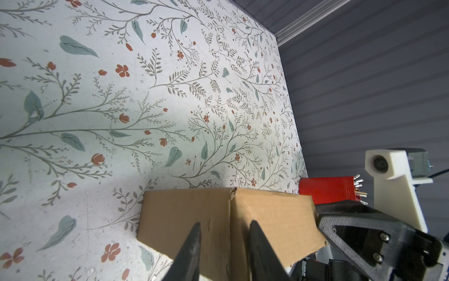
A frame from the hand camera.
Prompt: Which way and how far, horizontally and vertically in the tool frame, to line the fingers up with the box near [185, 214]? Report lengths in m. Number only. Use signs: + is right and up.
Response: (-0.032, -0.022)

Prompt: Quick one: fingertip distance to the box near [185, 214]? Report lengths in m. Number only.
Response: 0.049

